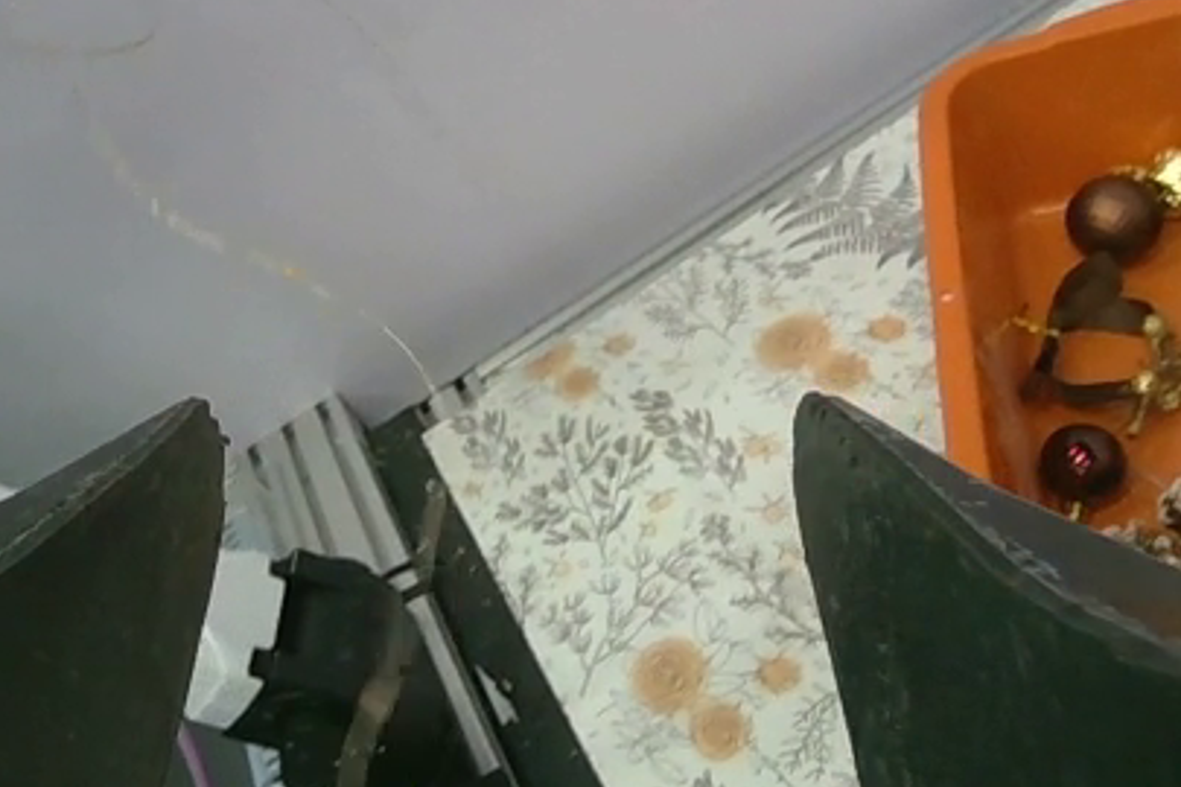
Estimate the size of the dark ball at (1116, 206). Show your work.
True size ≈ 4.2 cm
Edge pixels: (1105, 251), (1124, 175)
Size in the image = √((1124 - 1105)² + (251 - 175)²) = 78 px
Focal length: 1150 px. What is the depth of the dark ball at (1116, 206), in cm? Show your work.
Depth = focal length × true size / size in the image = 1150 × 4.2 / 78 = 61.9 cm
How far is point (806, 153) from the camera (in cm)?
84.7
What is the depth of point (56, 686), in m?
0.095
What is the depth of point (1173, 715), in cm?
6.3
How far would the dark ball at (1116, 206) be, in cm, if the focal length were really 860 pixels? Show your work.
Depth = focal length × true size / size in the image = 860 × 4.2 / 78 = 46.3 cm
